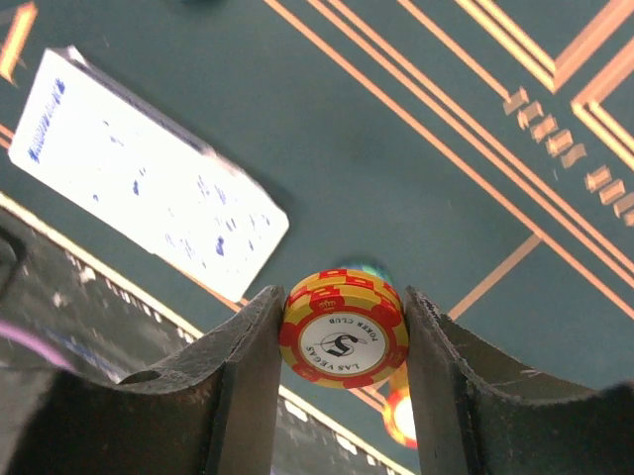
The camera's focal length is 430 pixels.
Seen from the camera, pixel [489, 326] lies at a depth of 0.257 m.
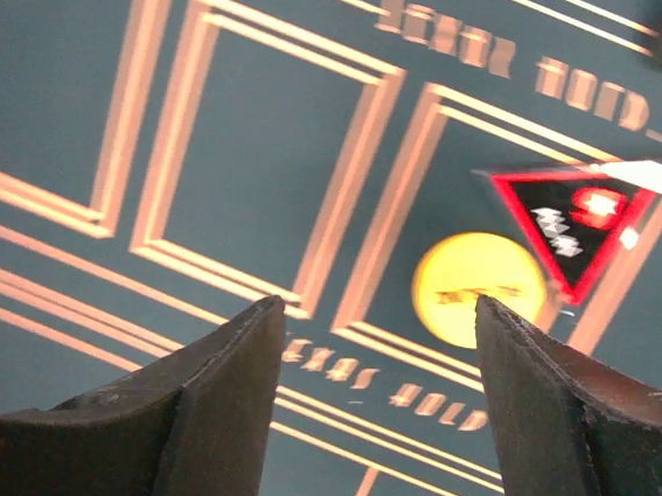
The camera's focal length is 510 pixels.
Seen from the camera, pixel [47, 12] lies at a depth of 0.203 m.
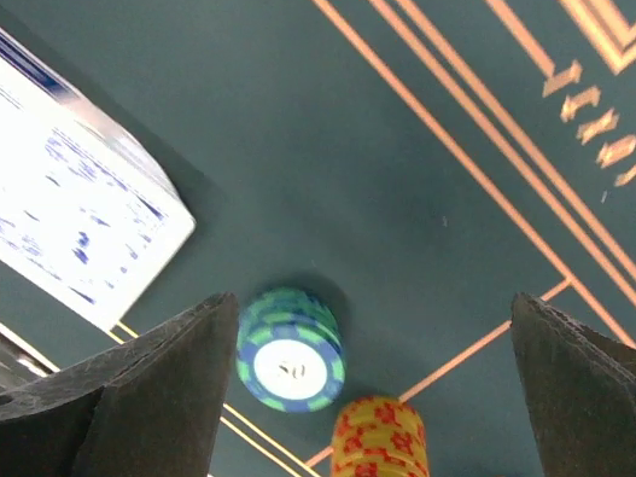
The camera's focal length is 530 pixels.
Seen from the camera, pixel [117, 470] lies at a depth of 0.084 m.
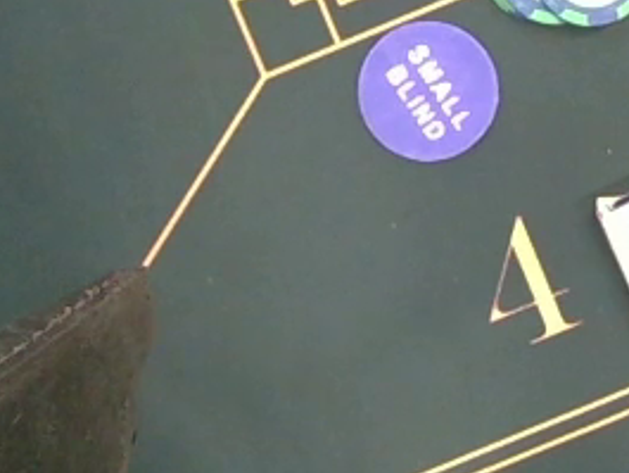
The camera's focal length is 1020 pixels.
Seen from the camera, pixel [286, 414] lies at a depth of 0.374 m.
